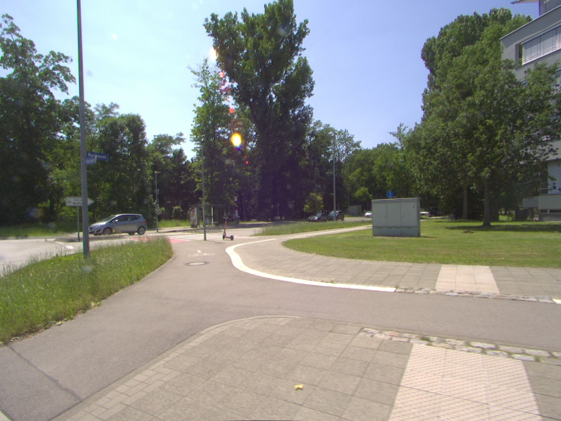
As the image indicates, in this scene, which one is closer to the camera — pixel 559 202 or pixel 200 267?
pixel 200 267

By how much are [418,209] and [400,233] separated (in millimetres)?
1254

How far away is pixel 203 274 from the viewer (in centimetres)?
800

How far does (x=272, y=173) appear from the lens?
59607mm

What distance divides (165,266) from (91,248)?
172 inches

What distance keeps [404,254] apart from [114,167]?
1355 inches

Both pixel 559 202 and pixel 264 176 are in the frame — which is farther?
pixel 264 176

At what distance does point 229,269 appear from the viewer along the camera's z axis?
859cm

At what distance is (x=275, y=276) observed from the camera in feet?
24.8

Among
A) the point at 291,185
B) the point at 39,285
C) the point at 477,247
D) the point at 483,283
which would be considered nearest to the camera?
the point at 39,285

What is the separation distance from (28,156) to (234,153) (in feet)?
75.0

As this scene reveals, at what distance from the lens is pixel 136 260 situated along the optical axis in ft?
26.2

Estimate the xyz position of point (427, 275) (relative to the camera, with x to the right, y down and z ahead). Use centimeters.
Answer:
(294, 125, 708)

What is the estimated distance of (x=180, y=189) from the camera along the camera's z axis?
5665 centimetres

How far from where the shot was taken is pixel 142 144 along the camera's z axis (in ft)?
125

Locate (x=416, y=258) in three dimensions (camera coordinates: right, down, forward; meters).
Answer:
(3.47, 1.19, 9.03)

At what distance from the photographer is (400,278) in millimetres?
6796

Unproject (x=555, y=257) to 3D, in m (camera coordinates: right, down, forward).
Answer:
(6.35, 1.06, 8.35)

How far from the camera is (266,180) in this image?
52.9m

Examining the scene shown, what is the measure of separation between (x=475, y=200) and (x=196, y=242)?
39.8 meters

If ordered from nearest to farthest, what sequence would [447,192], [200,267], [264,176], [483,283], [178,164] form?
[483,283] < [200,267] < [447,192] < [264,176] < [178,164]

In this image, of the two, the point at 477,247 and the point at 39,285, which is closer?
the point at 39,285

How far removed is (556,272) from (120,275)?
862cm
